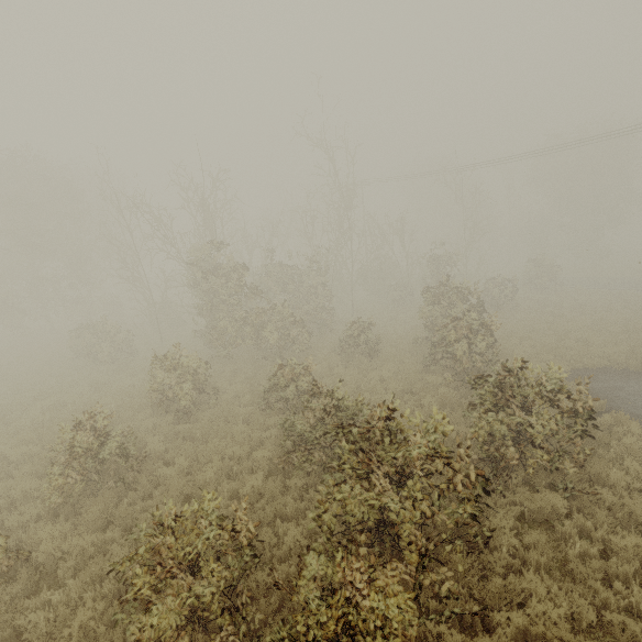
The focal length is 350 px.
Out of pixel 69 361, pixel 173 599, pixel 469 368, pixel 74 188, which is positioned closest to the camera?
pixel 173 599

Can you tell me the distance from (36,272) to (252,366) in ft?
78.9

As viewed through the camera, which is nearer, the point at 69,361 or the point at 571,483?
the point at 571,483

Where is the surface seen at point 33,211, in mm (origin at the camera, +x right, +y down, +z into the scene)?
(-21648, -8218, 26081)

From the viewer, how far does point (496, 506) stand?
7.16 meters

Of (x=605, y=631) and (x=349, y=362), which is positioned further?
(x=349, y=362)

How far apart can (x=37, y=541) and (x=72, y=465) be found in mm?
1636

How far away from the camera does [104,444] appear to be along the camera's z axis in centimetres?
880

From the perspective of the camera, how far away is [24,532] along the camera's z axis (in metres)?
7.47

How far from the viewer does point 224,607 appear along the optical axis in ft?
15.7

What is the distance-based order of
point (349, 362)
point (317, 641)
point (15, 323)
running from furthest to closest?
point (15, 323) → point (349, 362) → point (317, 641)

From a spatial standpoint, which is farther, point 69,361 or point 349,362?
point 69,361

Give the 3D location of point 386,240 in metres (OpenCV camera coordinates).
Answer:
(5.72, -7.06, 30.93)

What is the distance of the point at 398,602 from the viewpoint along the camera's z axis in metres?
4.14

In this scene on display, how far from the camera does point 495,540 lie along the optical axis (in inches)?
256

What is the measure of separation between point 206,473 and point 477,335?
434 inches

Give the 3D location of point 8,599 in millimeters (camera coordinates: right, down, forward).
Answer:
(-5391, 4806, 5958)

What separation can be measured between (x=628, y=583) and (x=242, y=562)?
20.6 feet

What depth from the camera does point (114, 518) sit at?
313 inches

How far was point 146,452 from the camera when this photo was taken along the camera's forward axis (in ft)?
31.1

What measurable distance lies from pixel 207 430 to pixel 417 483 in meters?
7.97

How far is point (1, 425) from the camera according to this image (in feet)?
41.8

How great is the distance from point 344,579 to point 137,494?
655 cm
